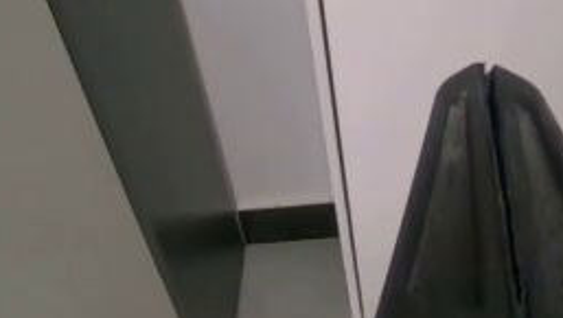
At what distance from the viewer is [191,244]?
105.5 cm

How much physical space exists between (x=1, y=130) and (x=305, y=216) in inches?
25.76

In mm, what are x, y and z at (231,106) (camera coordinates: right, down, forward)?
(-76, -85, 1188)

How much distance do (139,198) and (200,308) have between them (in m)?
0.277

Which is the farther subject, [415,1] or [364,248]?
[364,248]

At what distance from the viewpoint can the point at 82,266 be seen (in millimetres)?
952

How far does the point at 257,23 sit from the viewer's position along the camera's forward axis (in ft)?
3.491

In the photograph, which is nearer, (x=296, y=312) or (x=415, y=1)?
(x=415, y=1)

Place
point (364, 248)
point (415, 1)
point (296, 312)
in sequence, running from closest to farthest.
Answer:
point (415, 1) → point (364, 248) → point (296, 312)

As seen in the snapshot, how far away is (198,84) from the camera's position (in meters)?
1.126

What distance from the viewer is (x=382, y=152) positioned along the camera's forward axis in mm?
768

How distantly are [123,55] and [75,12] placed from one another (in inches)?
4.79

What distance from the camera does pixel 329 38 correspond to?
66.0cm

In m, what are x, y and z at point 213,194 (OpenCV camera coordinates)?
(-0.102, 0.054, 1.190)

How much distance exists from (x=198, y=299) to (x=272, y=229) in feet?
1.022

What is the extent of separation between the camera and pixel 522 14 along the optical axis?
623 mm

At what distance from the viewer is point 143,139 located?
2.869 feet

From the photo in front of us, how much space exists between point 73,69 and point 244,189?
63.6 centimetres

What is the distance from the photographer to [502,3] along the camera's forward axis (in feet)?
2.025

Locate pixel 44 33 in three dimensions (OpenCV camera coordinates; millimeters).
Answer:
(-207, -113, 693)

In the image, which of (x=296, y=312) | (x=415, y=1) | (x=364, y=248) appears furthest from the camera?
(x=296, y=312)

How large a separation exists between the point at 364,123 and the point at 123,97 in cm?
26.3
